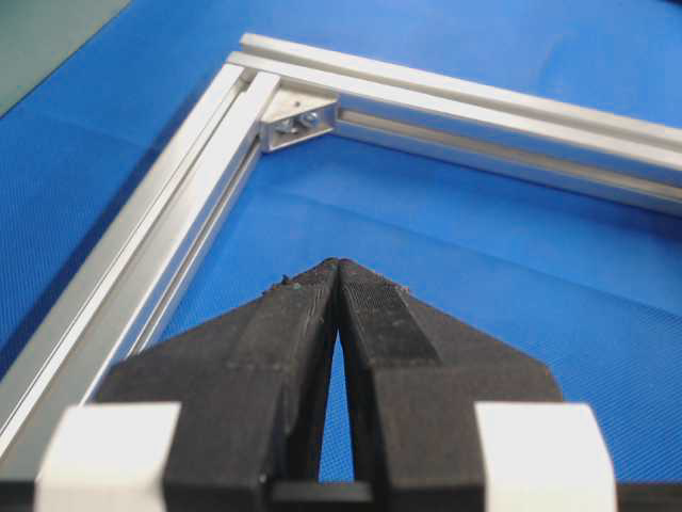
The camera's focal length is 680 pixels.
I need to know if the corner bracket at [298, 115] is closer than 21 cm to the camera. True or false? false
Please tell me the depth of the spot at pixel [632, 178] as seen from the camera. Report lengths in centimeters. 31.2
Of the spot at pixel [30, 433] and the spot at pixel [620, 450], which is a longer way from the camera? spot at pixel [620, 450]
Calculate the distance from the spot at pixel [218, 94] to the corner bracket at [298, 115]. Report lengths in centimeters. 3.9
